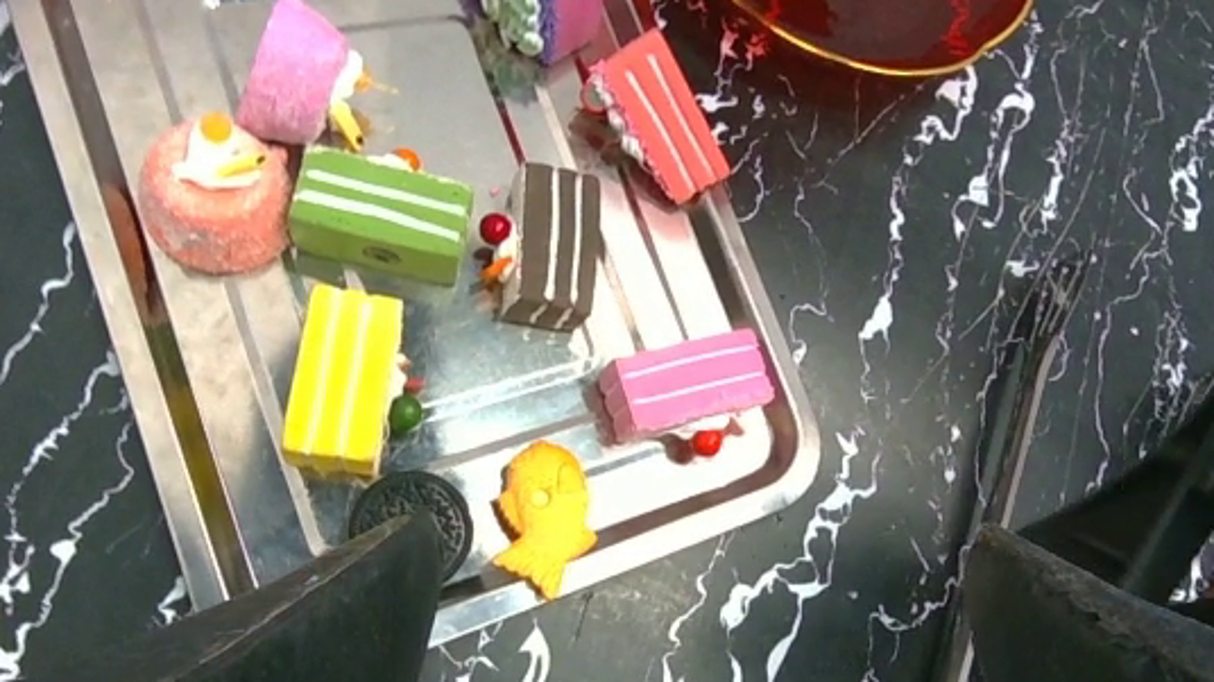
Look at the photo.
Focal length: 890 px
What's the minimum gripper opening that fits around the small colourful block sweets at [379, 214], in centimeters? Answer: 4.4
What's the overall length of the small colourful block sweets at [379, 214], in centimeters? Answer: 6.4
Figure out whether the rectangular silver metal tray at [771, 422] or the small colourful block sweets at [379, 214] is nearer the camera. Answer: small colourful block sweets
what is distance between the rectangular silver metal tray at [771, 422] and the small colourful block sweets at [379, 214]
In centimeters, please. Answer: 18.8
